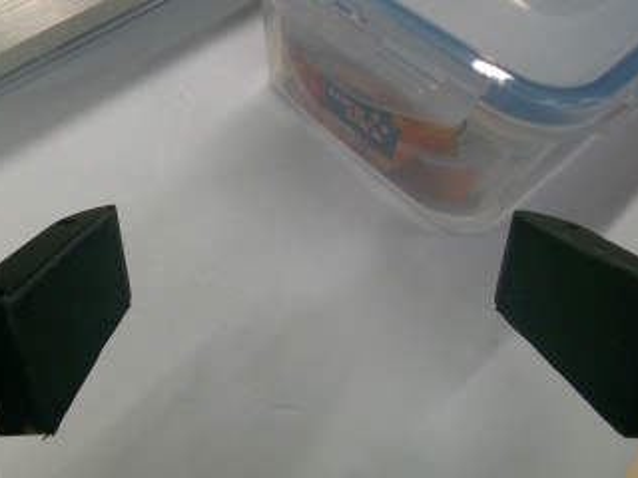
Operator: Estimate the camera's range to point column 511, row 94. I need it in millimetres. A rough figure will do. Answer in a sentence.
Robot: The depth at point column 511, row 94 is 97mm.
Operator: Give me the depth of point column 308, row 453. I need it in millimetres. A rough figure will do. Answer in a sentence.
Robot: Point column 308, row 453 lies at roughly 120mm from the camera.
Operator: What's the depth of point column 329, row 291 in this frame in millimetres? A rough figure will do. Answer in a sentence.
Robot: The z-distance from the camera to point column 329, row 291 is 144mm.
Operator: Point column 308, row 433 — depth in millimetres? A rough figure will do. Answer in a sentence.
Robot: The depth of point column 308, row 433 is 123mm.
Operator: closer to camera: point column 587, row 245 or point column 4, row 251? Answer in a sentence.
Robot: Between point column 587, row 245 and point column 4, row 251, the one that comes first in depth is point column 587, row 245.
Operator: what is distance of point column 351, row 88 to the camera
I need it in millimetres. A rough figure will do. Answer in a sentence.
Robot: The range from the camera to point column 351, row 88 is 146mm.
